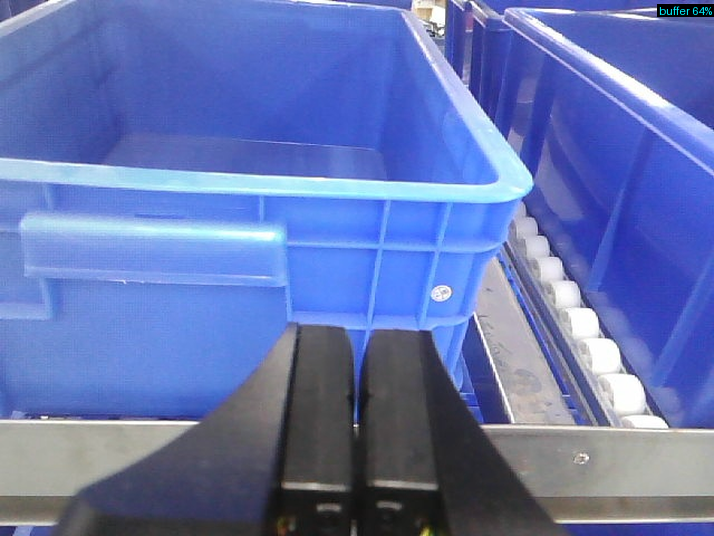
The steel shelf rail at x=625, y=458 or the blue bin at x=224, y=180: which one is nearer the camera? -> the blue bin
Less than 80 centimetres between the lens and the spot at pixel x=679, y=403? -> yes
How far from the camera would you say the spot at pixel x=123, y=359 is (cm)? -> approximately 28.9 centimetres
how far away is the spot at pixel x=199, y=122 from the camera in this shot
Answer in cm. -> approximately 61.9 centimetres
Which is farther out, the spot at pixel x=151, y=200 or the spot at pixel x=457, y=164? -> the spot at pixel x=457, y=164
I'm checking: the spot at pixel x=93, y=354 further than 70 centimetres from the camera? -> no
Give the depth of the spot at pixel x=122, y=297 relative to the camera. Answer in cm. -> approximately 26.0 centimetres
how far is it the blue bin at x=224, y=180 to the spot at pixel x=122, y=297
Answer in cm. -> approximately 8.1 centimetres
